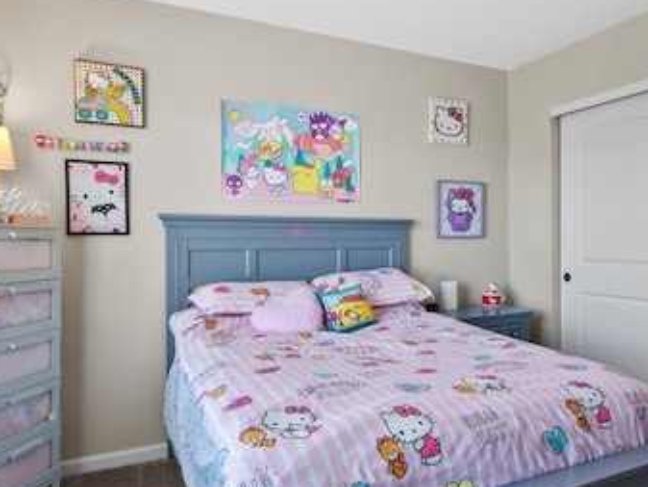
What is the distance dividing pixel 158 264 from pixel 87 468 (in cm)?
109

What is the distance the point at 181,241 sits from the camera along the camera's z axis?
296 centimetres

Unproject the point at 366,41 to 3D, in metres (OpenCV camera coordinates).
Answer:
(0.30, -1.31, 3.36)

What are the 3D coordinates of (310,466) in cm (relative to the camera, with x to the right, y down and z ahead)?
(-2, 51, 121)

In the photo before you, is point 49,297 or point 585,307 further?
point 585,307

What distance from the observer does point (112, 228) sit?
2.87 metres

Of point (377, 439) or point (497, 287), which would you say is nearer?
point (377, 439)

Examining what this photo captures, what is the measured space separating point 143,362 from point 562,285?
8.84ft

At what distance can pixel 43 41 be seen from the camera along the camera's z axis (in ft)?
9.15

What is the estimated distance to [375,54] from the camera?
3417mm

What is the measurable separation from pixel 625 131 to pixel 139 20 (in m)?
2.85

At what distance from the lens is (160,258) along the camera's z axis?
9.70ft

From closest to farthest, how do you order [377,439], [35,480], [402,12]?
[377,439] → [35,480] → [402,12]

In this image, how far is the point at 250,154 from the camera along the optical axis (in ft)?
10.2

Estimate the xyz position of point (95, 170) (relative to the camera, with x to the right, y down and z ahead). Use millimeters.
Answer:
(-1145, -375, 2839)

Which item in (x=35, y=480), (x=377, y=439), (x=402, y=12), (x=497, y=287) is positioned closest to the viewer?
(x=377, y=439)

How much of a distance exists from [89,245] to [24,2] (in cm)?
122

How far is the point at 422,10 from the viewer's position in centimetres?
289

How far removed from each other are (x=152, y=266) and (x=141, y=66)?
1.07m

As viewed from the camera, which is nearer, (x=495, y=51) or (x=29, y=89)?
(x=29, y=89)

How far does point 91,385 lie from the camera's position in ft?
9.36

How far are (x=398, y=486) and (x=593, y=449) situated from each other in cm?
65

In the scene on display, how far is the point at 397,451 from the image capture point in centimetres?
128
